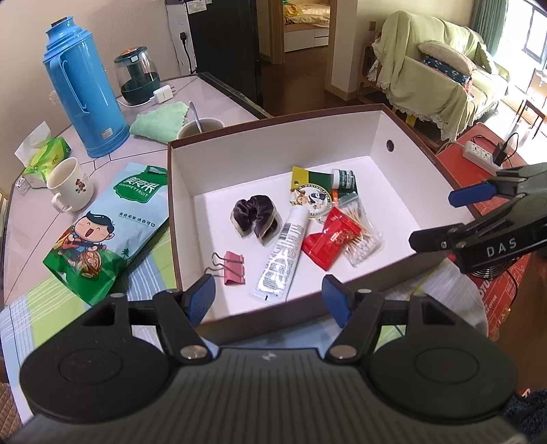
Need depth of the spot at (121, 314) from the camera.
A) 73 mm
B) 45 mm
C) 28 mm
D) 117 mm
A
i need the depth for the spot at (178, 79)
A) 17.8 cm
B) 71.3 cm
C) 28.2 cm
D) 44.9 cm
B
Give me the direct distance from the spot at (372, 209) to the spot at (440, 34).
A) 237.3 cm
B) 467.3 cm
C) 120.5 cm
A
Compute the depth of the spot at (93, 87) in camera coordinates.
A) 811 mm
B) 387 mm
B
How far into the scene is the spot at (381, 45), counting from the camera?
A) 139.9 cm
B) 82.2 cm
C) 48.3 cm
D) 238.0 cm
A
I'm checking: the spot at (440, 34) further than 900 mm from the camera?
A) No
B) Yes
B
